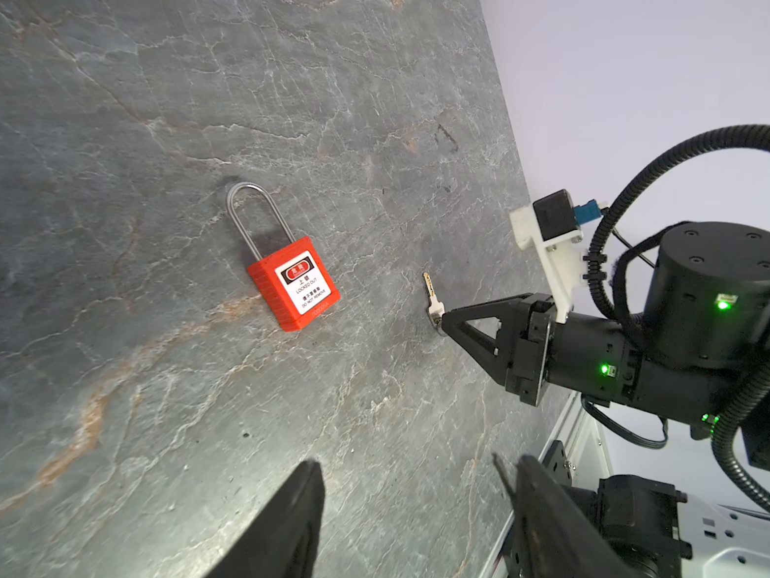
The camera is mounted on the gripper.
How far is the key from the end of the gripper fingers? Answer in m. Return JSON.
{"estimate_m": 0.245}

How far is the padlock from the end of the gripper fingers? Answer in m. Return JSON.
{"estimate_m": 0.144}

